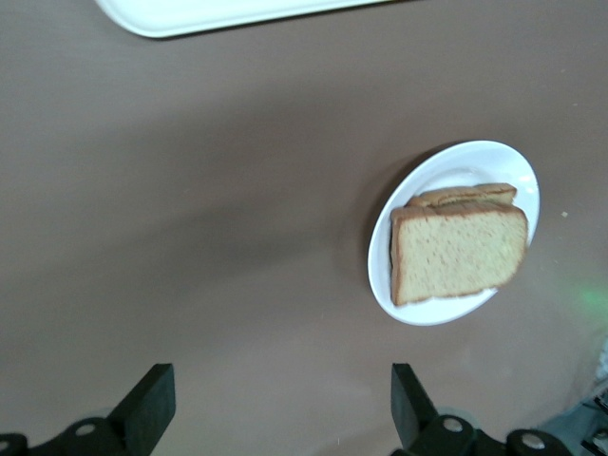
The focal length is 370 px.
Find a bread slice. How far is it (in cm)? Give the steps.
Position in the image: (459, 249)
Endpoints: (391, 256), (525, 247)
Span in pixels = √((525 − 391)² + (256 − 247)²) = 134 px
Actual span ≈ 14.2 cm
Distance = focal length × actual span ÷ span in pixels = 370 × 14.2 ÷ 134 = 39.2 cm
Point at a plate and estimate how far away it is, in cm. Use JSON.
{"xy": [473, 161], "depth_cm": 38.5}
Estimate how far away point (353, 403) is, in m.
0.508
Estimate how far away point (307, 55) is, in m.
0.308
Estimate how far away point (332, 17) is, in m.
0.303
